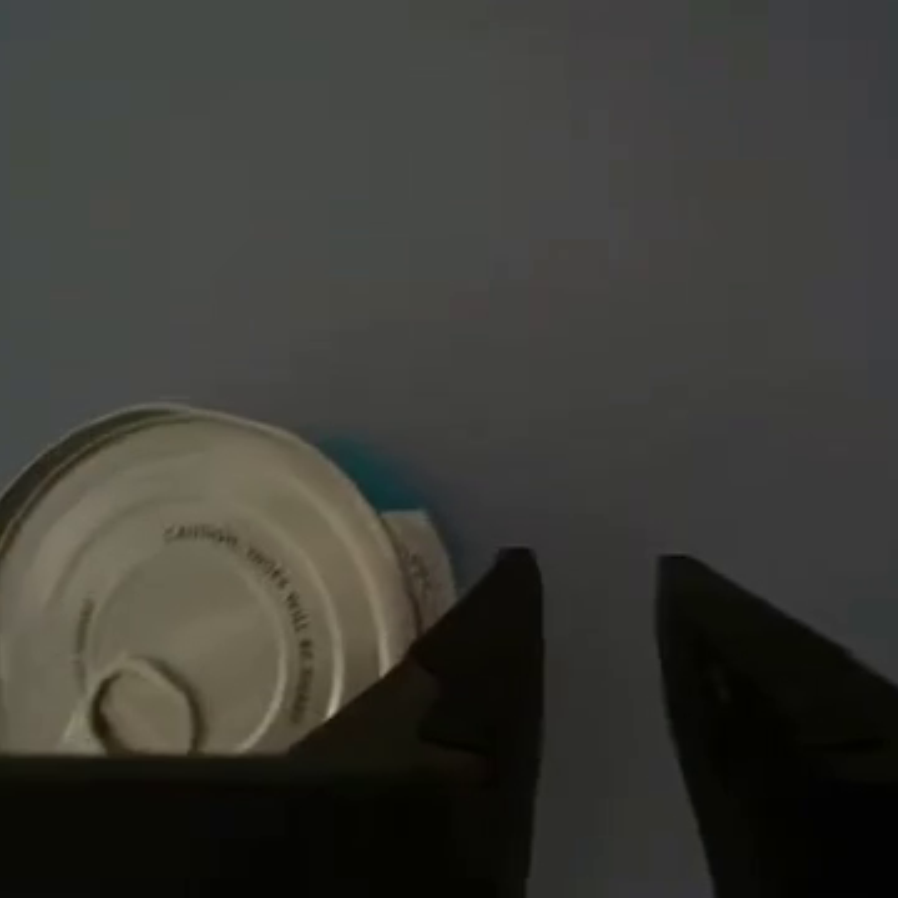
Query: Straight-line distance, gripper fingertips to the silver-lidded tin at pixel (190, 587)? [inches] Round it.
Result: 2
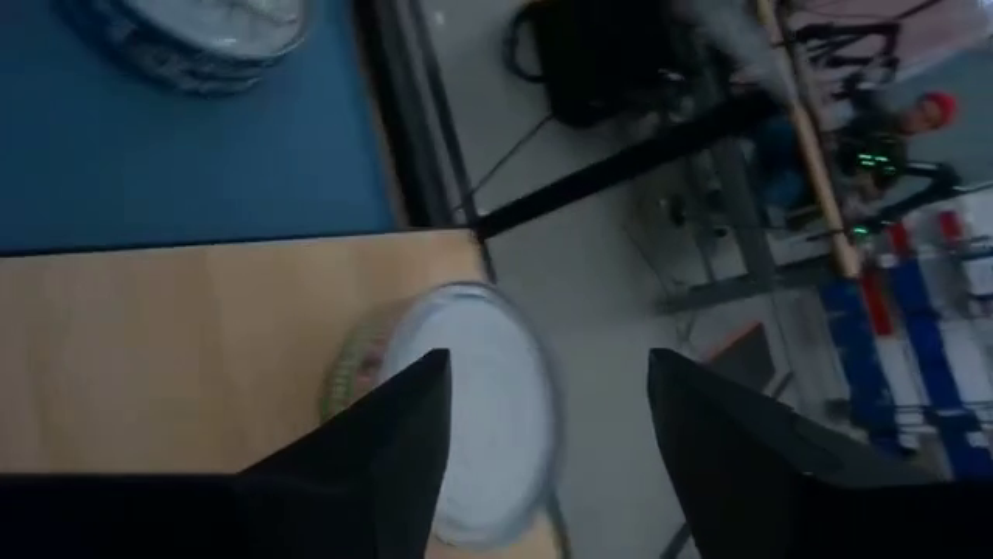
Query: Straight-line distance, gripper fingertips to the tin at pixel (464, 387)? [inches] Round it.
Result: 2
